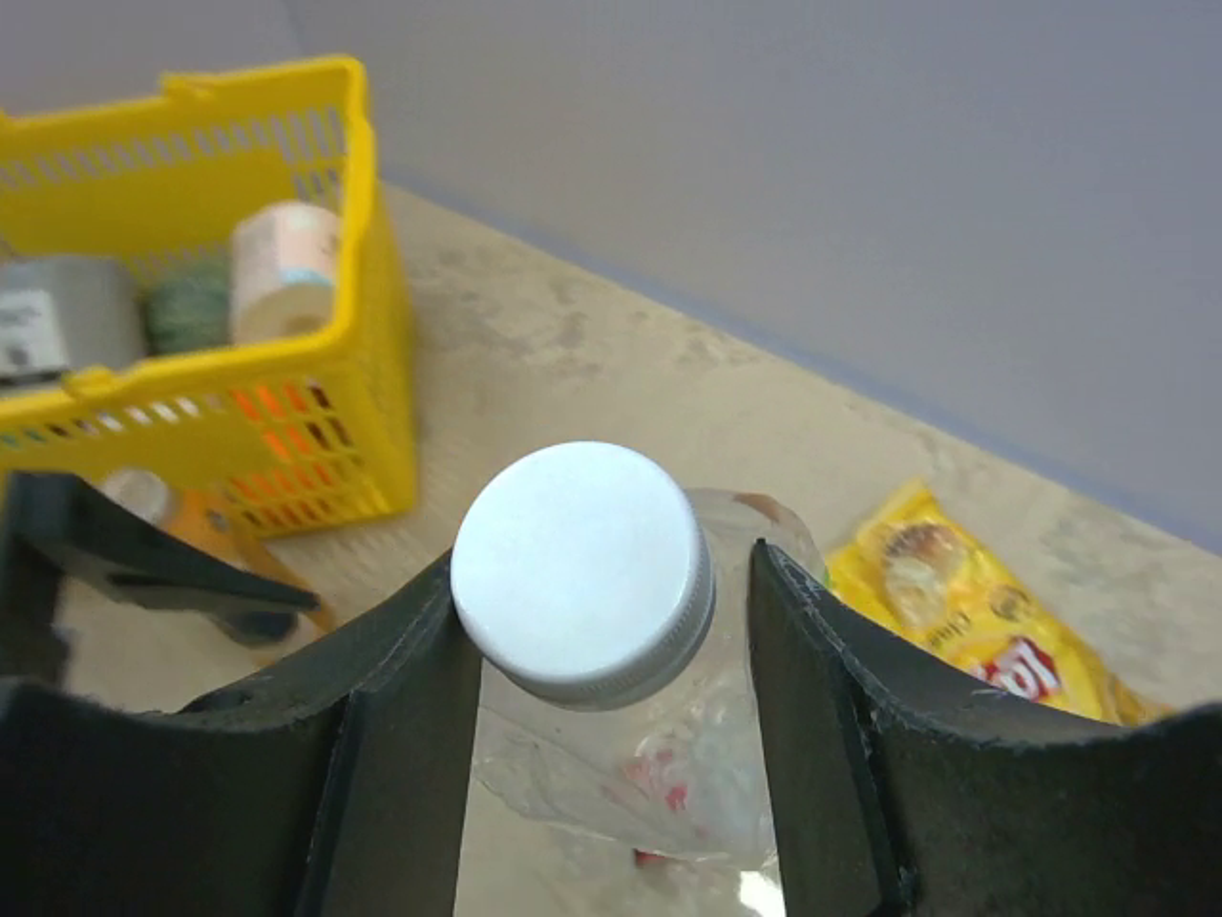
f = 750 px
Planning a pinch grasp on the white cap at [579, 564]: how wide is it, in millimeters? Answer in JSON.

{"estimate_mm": 42}

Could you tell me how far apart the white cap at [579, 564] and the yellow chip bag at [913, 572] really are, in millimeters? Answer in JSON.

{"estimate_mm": 494}

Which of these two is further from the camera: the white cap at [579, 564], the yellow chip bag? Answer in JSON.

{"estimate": "yellow chip bag"}

